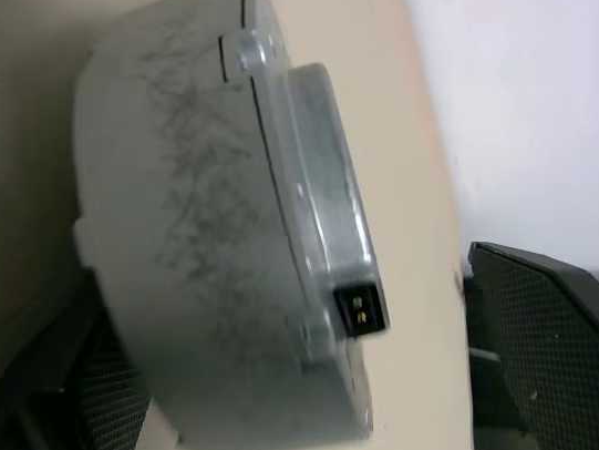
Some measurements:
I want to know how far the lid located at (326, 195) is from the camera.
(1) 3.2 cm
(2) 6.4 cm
(2)
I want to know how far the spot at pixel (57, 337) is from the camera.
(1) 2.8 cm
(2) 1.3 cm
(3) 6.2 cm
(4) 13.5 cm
(3)
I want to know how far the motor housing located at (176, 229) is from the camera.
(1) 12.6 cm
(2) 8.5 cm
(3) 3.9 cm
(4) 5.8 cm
(4)
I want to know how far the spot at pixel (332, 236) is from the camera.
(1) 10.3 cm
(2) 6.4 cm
(2)
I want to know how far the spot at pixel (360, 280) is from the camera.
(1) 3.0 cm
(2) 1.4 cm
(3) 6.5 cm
(3)
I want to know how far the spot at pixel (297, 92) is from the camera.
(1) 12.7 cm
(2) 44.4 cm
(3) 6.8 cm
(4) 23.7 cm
(3)
